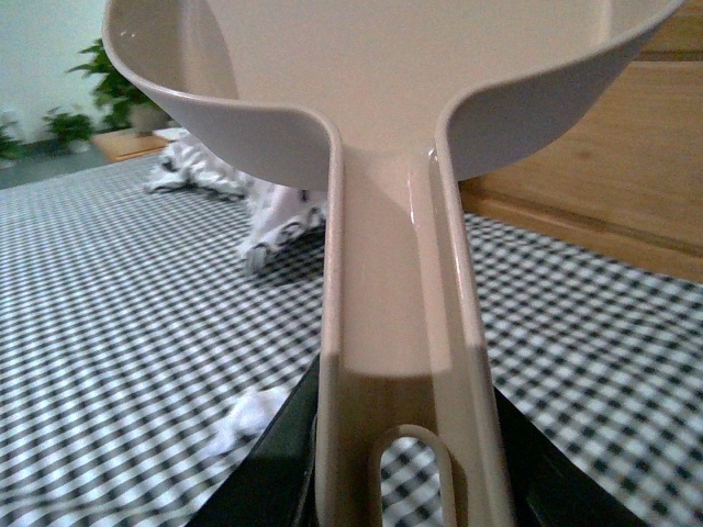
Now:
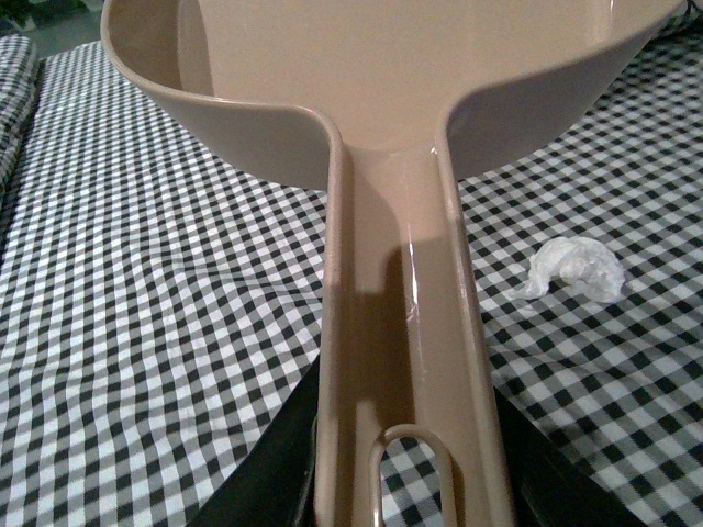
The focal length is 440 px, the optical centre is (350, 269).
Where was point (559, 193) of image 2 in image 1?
hidden
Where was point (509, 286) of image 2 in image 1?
hidden
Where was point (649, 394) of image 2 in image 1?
hidden
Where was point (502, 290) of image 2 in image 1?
hidden
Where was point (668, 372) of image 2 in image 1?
hidden
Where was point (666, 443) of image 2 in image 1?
hidden
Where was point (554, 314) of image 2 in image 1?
hidden
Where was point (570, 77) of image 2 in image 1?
on the gripper
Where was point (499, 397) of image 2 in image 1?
on the gripper
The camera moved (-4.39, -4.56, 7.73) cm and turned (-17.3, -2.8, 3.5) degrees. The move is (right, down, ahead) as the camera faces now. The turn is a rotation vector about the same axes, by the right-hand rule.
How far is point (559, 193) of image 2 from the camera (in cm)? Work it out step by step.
In image 1: hidden, so can't triangulate
Depth by eye: about 43.3 cm
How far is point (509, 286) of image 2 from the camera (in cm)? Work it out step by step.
In image 1: hidden, so can't triangulate
Depth by eye: about 36.8 cm
